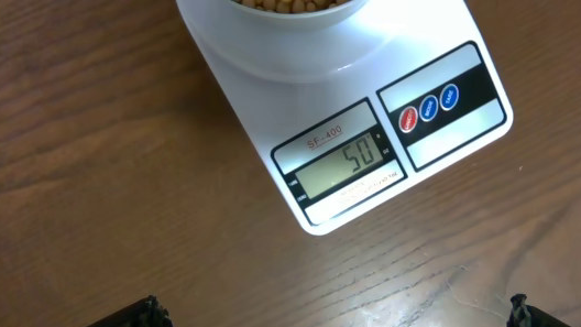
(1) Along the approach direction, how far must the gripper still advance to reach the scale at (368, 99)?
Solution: 5.8 inches
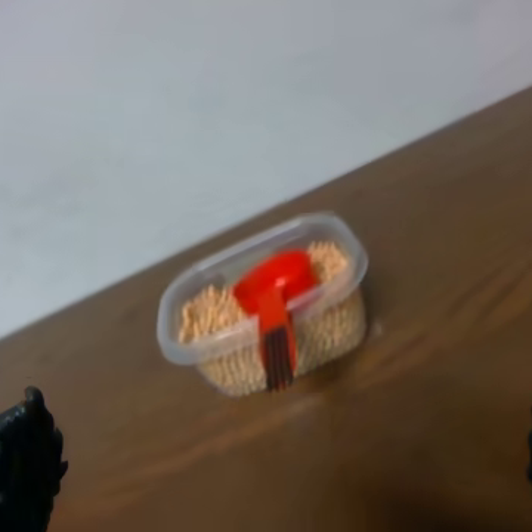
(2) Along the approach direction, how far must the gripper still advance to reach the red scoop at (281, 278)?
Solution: 9.5 inches
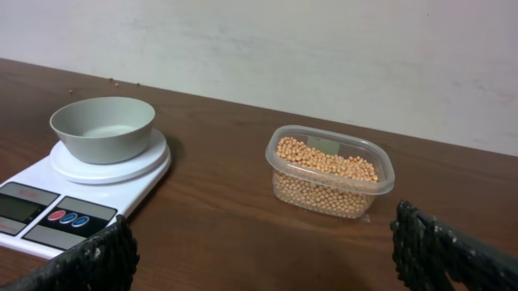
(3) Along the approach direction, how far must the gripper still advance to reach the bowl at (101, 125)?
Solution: 11.2 inches
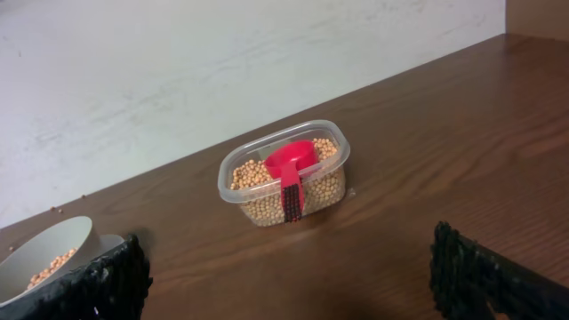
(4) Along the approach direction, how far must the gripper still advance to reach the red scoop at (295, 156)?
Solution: 9.6 inches
